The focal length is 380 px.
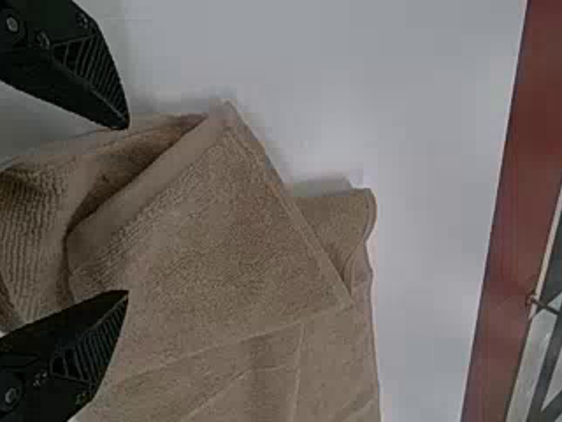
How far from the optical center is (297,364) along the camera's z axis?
1.137ft

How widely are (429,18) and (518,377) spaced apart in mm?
4424

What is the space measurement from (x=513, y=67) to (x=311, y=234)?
0.29 metres

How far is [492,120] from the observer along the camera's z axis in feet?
1.32

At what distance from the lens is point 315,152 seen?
11.43 inches

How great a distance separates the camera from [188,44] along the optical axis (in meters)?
0.21

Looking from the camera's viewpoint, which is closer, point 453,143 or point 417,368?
point 453,143

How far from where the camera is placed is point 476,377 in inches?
120.83

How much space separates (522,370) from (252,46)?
4481 mm

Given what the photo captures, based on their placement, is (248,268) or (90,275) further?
(248,268)

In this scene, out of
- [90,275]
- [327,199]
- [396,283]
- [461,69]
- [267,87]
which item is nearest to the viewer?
[90,275]

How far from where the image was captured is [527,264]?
281.9 cm

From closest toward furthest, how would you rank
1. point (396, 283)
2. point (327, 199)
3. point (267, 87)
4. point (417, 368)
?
point (267, 87) < point (327, 199) < point (396, 283) < point (417, 368)

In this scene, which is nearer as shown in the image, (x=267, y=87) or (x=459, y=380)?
(x=267, y=87)

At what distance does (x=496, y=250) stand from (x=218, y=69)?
8.645 feet

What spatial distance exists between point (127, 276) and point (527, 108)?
236.5cm

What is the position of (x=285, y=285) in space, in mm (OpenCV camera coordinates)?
(3, 57, 293)

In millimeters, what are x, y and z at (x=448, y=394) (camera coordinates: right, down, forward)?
(268, 294, 611)

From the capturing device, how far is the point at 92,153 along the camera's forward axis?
0.647 feet

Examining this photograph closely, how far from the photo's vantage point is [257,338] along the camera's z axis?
0.32m

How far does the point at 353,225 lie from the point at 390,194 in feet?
0.23

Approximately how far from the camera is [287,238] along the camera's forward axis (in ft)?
0.92

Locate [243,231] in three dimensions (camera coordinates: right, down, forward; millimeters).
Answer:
(-26, 14, 265)
